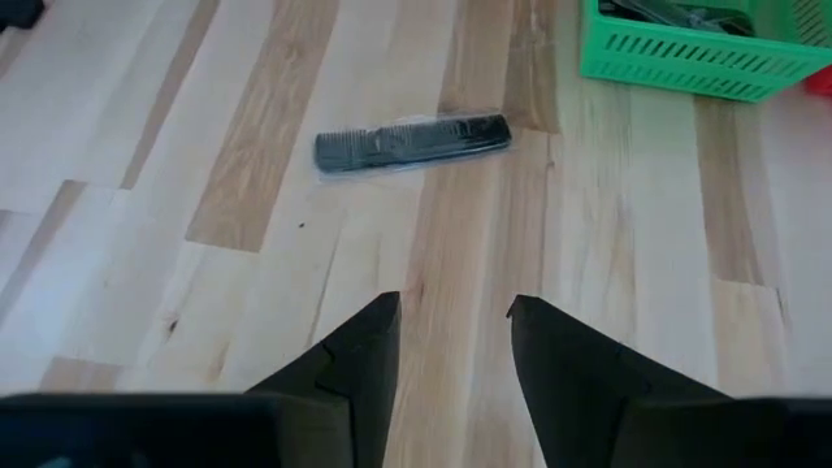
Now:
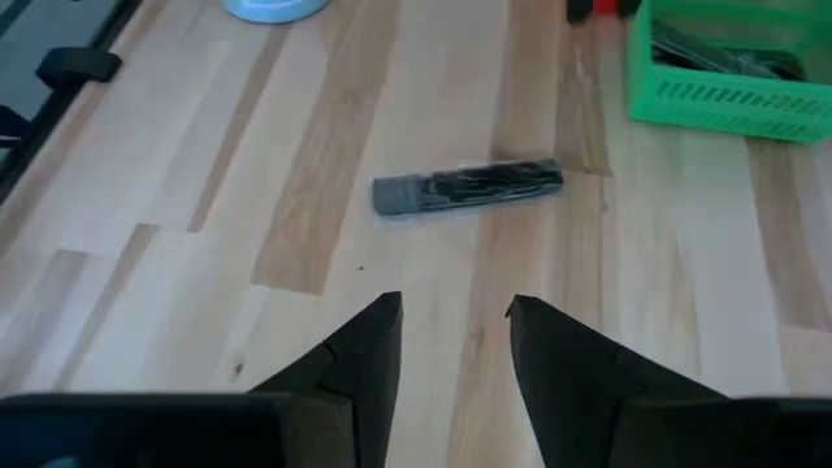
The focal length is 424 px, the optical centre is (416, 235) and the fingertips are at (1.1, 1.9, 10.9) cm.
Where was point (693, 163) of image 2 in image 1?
[641, 120]
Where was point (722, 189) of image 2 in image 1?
[667, 147]
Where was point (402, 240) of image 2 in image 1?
[344, 196]
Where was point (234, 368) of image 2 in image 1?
[168, 326]
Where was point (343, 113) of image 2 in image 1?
[288, 66]
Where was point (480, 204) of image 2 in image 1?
[426, 160]
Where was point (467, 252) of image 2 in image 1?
[410, 209]
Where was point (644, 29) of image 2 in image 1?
out of view
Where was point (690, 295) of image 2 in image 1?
[630, 253]
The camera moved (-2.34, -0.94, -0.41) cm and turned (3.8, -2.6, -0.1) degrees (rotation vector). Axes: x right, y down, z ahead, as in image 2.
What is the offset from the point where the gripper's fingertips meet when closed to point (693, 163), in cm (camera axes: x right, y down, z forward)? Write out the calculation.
In image 1: (641, 120)
Lens distortion: small
Without the rotation = (641, 120) rotated by (-3.8, 2.6, 0.1) degrees = (663, 148)
Parallax in x = 663 − 693 = -30 px
Pixels from centre = 663 − 416 = 247 px
Depth = (focal length × move right − pixels from centre × move ahead) / parallax = (424 × (-2.34) − 247 × (-0.41)) / (-30) = (-992.16 − (-101.27)) / (-30) = -890.89 / (-30) = 29.7 cm
Right of the camera ≈ 19.6 cm
Down from the camera ≈ -5.1 cm
From the fingertips = (right, down, depth) − fingertips = (19.6, -5.1, 29.7) − (1.1, 1.9, 10.9) = (18.5, -7.0, 18.8) cm
Is that point where the fingertips would close? no
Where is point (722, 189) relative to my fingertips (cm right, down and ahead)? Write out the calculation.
In image 1: (667, 147)
Lens distortion: small
Without the rotation = (667, 147) rotated by (-3.8, 2.6, 0.1) degrees = (691, 174)
Parallax in x = 691 − 722 = -31 px
Pixels from centre = 691 − 416 = 275 px
Depth = (focal length × move right − pixels from centre × move ahead) / parallax = (424 × (-2.34) − 275 × (-0.41)) / (-31) = (-992.16 − (-112.75)) / (-31) = -879.41 / (-31) = 28.4 cm
Right of the camera ≈ 20.7 cm
Down from the camera ≈ -3.2 cm
From the fingertips = (right, down, depth) − fingertips = (20.7, -3.2, 28.4) − (1.1, 1.9, 10.9) = (19.6, -5.1, 17.5) cm
Is that point where the fingertips would close? no
